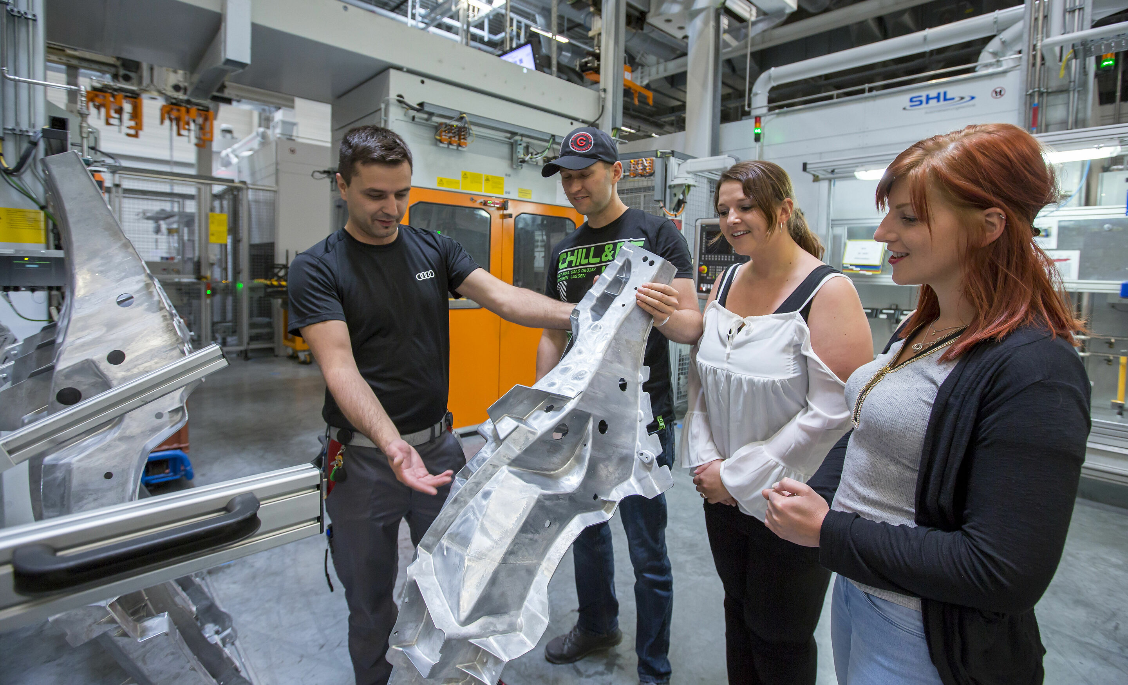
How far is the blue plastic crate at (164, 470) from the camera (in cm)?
327.1
